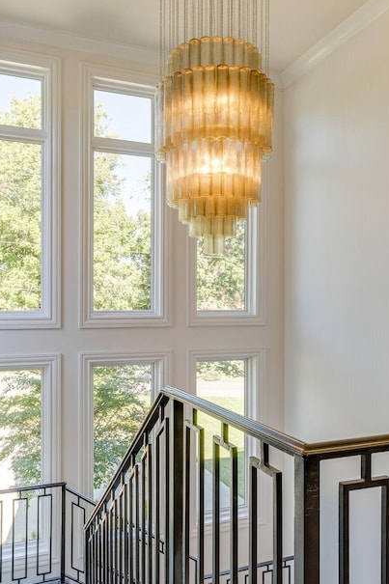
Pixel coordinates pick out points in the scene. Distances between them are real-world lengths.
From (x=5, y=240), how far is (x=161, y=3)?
236 centimetres

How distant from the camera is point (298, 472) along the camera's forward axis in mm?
1017

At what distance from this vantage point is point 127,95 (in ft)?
16.0

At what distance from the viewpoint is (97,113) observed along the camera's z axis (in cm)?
475

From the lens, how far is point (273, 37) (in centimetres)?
447

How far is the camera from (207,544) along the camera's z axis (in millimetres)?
4917

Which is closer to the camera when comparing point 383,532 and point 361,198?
point 383,532

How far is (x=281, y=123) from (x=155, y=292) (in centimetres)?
225

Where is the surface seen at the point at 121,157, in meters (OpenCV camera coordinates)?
(-0.72, -1.31, 4.82)

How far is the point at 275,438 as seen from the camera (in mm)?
1106

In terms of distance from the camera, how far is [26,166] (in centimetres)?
447

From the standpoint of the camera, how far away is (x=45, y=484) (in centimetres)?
429

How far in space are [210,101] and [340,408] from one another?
2.92 metres

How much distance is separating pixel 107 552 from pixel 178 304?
2540 mm

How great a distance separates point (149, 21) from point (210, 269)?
2322 millimetres

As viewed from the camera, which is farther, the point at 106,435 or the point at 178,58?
the point at 106,435

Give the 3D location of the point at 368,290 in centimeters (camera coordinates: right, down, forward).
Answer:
(141, -1, 400)

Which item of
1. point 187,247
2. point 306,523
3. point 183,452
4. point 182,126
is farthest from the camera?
point 187,247

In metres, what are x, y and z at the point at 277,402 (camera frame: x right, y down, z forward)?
(0.87, 1.16, 5.14)

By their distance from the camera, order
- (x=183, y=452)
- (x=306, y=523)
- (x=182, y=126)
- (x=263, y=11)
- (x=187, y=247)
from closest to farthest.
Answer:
(x=306, y=523) → (x=183, y=452) → (x=182, y=126) → (x=263, y=11) → (x=187, y=247)

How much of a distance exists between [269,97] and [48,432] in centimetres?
337

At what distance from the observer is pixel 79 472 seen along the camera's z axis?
443 centimetres

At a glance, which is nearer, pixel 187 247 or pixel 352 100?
pixel 352 100
